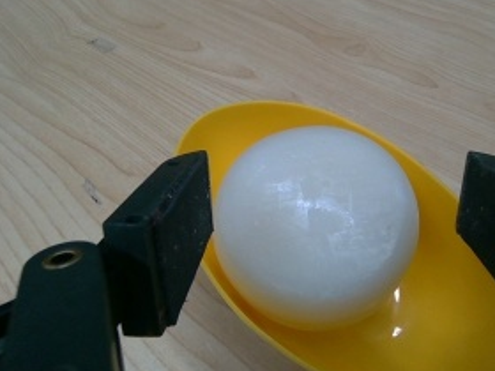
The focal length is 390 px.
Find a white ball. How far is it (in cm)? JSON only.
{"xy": [315, 216], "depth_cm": 11.3}
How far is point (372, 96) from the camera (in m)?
0.228
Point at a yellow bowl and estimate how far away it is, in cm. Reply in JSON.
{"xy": [442, 329], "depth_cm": 11.7}
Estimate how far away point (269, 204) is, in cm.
11.6
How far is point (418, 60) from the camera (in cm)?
24.4
